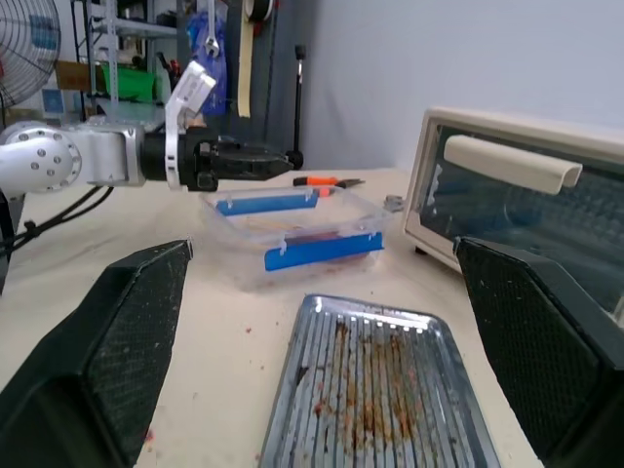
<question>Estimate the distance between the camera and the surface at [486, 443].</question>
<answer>9 inches</answer>
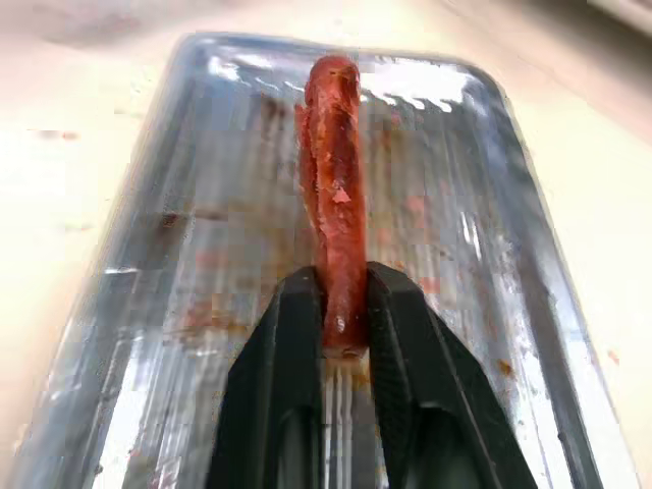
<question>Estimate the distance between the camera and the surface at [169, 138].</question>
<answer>6 inches</answer>
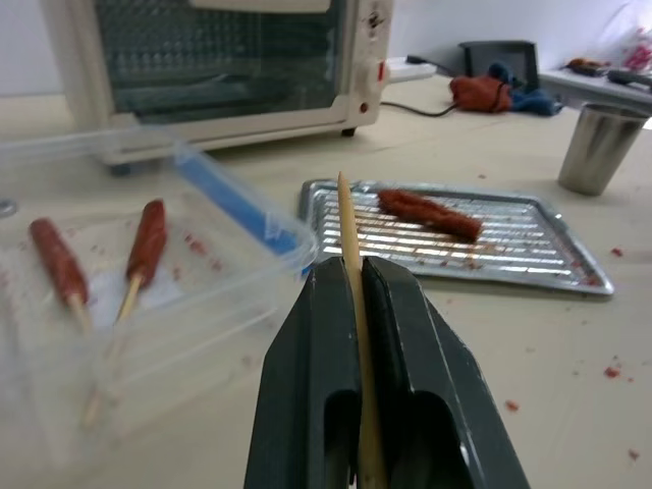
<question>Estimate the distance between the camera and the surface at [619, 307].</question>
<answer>10 inches</answer>
